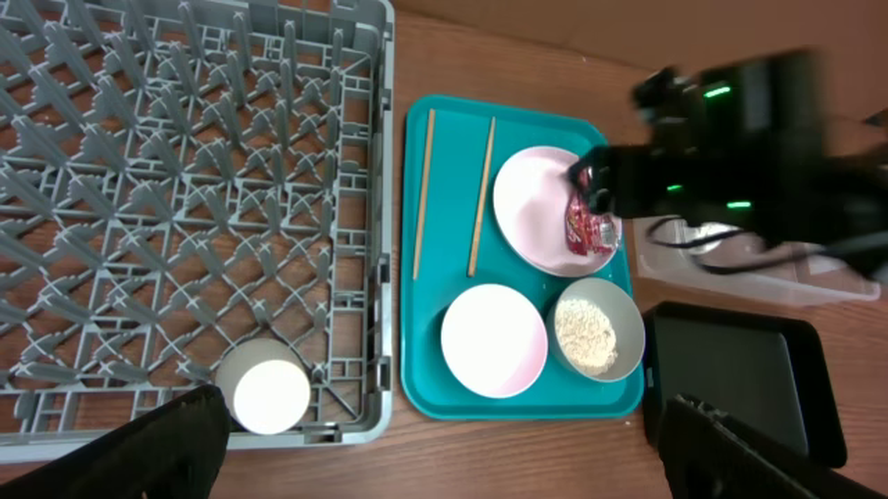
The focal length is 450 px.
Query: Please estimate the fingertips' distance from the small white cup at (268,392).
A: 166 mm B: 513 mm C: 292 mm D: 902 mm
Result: C
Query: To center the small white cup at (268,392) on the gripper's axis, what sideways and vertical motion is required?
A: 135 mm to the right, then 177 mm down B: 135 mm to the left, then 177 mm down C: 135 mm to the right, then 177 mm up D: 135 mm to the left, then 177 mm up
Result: B
